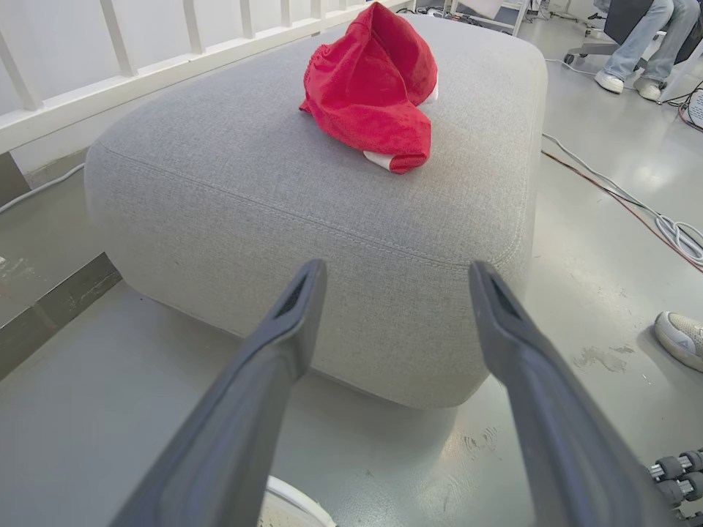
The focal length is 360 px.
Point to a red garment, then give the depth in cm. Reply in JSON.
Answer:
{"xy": [371, 96], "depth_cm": 36.5}

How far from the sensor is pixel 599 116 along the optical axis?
1585 mm

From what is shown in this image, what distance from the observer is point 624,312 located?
713mm

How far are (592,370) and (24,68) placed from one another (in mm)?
1051

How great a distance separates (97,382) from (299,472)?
325 mm

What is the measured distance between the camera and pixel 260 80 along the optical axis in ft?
1.614

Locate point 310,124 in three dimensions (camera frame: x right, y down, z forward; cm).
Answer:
(-4.8, -16.5, 42.0)

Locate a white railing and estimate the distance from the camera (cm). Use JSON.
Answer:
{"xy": [27, 117], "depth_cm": 57.1}

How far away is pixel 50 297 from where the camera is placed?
568 millimetres

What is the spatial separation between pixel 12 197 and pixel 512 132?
3.022 ft

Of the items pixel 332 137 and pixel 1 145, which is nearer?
pixel 332 137

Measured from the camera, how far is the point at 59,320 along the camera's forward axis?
0.593 m

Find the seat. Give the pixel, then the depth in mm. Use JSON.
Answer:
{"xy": [247, 190], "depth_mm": 368}

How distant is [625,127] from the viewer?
152.7cm

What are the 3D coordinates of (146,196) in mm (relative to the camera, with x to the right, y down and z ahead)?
(-220, -73, 400)

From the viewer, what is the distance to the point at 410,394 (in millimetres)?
418

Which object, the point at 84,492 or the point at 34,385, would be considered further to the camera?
the point at 34,385

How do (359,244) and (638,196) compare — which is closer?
(359,244)

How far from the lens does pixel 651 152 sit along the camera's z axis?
134.9cm

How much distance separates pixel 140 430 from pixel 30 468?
12.6cm
